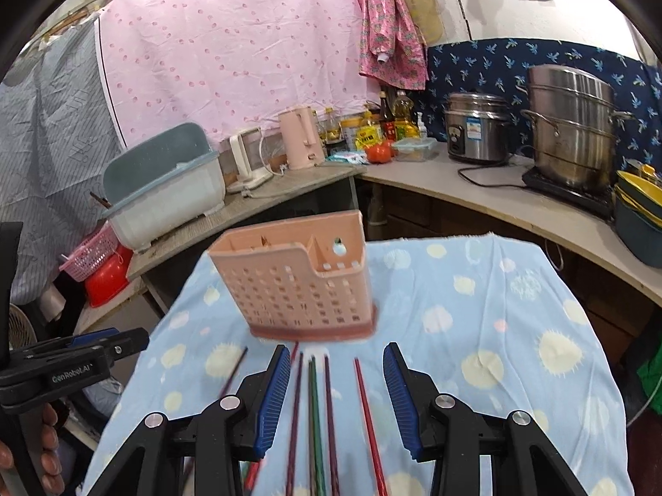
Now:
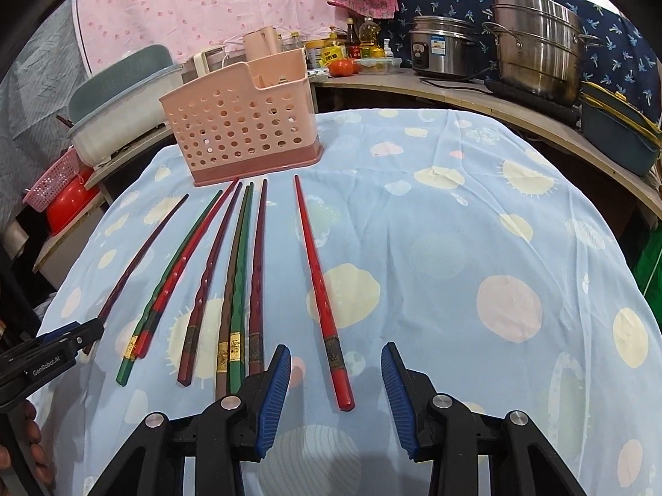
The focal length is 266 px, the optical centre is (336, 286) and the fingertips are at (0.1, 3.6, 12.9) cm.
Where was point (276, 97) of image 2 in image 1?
[335, 282]
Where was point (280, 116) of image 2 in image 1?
[339, 298]
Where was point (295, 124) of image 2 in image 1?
[353, 305]
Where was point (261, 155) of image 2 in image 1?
[320, 327]
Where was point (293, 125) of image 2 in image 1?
[351, 306]
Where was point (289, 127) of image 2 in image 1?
[348, 307]
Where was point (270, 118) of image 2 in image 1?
[329, 299]
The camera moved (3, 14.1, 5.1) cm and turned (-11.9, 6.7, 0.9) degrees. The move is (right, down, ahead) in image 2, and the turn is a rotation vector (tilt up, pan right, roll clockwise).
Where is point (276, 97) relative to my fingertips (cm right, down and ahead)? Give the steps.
Same point in image 1: (335, 282)
Lens distortion: too large to triangulate
Depth ≈ 22.6 cm
Right of the camera ≈ -6.5 cm
Down from the camera ≈ -20.4 cm
Offset = (right, down, depth) − fingertips = (-6.5, -20.4, 22.6) − (0.1, 3.6, 12.9) = (-6.6, -24.0, 9.7) cm
Would closing now pinch that exact spot? no
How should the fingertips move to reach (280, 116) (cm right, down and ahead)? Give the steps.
Same point in image 1: (339, 298)
Lens distortion: too large to triangulate
Depth ≈ 24.6 cm
Right of the camera ≈ -6.3 cm
Down from the camera ≈ -18.9 cm
Offset = (right, down, depth) − fingertips = (-6.3, -18.9, 24.6) − (0.1, 3.6, 12.9) = (-6.4, -22.5, 11.7) cm
Would closing now pinch that exact spot? no
